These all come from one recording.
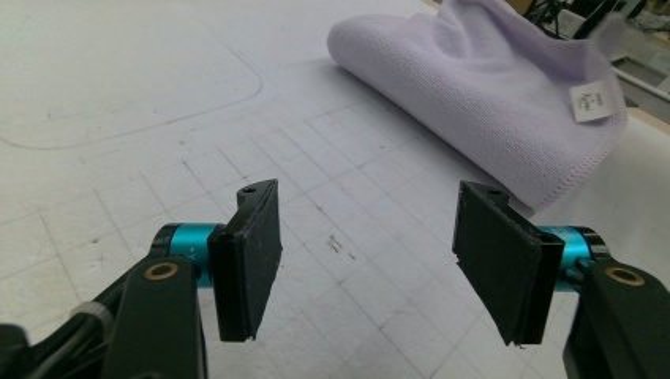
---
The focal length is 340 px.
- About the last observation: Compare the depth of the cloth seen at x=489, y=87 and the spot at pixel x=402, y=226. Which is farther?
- The cloth seen at x=489, y=87.
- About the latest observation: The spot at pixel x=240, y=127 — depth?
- 19.8 centimetres.
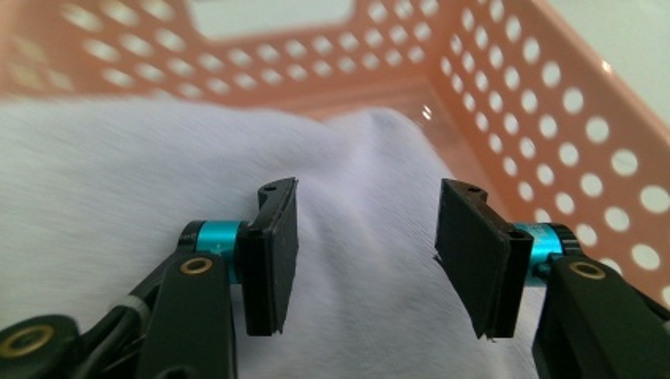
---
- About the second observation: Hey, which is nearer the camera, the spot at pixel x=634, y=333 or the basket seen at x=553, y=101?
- The spot at pixel x=634, y=333.
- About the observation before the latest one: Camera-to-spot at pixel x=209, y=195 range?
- 16.0 centimetres.
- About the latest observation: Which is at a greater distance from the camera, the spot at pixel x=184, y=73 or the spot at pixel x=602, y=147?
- The spot at pixel x=184, y=73.
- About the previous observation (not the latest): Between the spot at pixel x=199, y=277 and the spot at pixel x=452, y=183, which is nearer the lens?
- The spot at pixel x=199, y=277.
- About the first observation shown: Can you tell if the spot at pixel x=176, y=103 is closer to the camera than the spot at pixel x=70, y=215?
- No.
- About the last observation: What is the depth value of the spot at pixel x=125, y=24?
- 15.7 centimetres.
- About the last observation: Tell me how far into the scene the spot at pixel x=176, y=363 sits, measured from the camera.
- 4.7 centimetres.
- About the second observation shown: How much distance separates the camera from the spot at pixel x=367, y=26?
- 19.6 centimetres.
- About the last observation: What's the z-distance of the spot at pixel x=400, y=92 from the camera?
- 23.3 centimetres.
